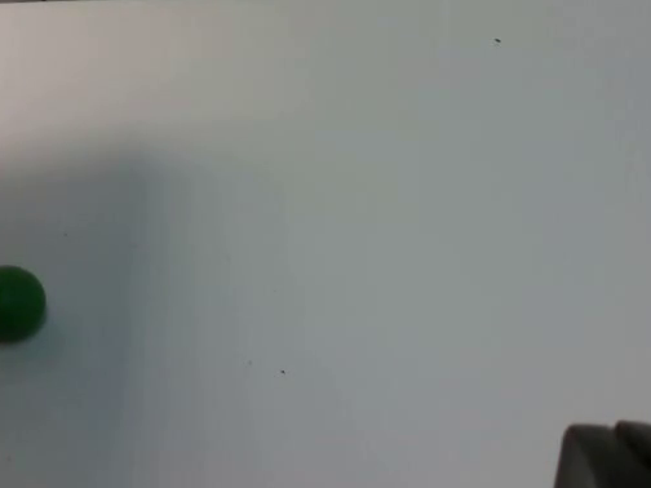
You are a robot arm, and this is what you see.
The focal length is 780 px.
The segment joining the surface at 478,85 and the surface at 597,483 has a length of 0.570 metres.
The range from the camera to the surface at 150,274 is 0.515 metres.
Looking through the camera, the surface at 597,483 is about 0.100 metres away.
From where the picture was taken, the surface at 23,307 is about 0.461 metres away.
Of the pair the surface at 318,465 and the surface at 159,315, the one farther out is the surface at 159,315.
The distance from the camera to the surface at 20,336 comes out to 0.473 metres.
